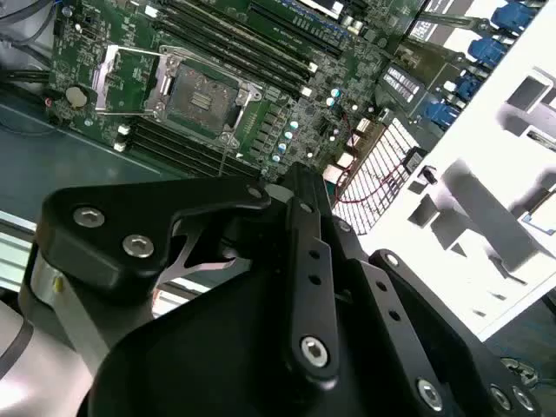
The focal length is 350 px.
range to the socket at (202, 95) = 335 millimeters.
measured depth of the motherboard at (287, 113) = 343 millimeters.
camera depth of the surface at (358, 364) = 76 millimeters.
